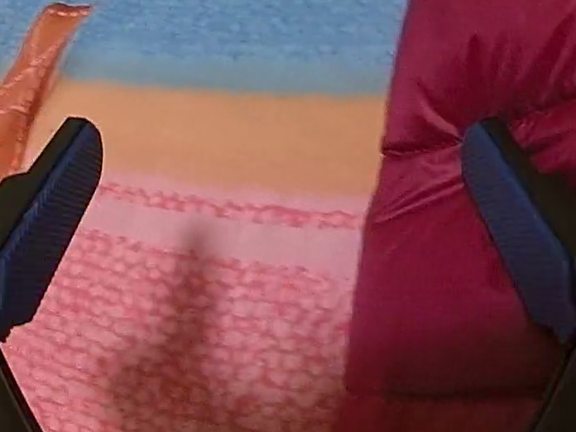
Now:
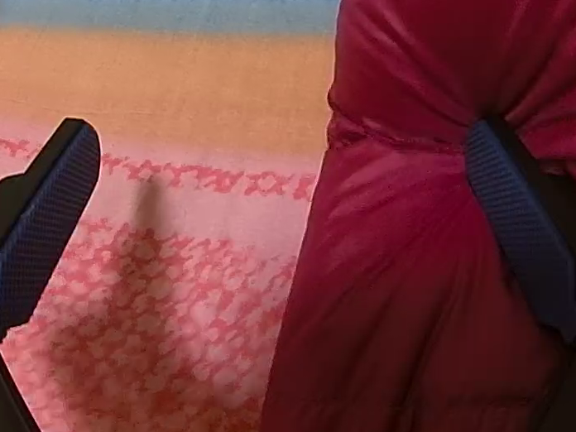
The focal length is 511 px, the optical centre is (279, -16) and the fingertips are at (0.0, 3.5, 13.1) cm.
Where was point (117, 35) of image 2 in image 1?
[200, 93]
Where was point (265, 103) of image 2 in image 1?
[333, 152]
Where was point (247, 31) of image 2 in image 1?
[316, 91]
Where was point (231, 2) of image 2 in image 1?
[301, 66]
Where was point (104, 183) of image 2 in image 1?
[192, 220]
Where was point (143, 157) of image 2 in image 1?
[226, 198]
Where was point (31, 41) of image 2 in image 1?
[116, 96]
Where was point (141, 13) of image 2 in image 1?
[220, 74]
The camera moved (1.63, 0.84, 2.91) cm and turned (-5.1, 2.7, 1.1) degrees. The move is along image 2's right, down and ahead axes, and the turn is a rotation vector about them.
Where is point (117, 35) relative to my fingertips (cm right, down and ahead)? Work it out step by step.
Same point in image 1: (200, 93)
Lens distortion: small
With the camera's turn undone = (200, 93) rotated by (5.1, -2.7, -1.1) degrees = (178, 49)
Parallax in x = 178 - 117 = 61 px
Pixels from centre = 178 - 279 = -101 px
Depth = (focal length · move right - pixels from centre · move ahead) / parallax = (511 · 1.63 - (-101) · 2.91) / 61 = (832.93 - (-293.91)) / 61 = 1126.84 / 61 = 18.5 cm
Right of the camera ≈ -6.1 cm
Down from the camera ≈ 1.9 cm
Offset = (right, down, depth) - fingertips = (-6.1, 1.9, 18.5) - (0.0, 3.5, 13.1) = (-6.1, -1.6, 5.4) cm
Between the fingers? no
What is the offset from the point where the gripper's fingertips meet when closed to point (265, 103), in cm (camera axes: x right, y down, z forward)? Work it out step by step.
Same point in image 1: (333, 152)
Lens distortion: too large to triangulate
Depth by eye ≈ 15.0 cm
Right of the camera = (x - centre x) · depth / focal length = (265 - 279) · 15.0 / 511 = -0.4 cm
Down from the camera = (y - centre y) · depth / focal length = (103 - (-16)) · 15.0 / 511 = 3.5 cm
Offset = (right, down, depth) - fingertips = (-0.4, 3.5, 15.0) - (0.0, 3.5, 13.1) = (-0.4, 0.0, 1.9) cm
Between the fingers? no
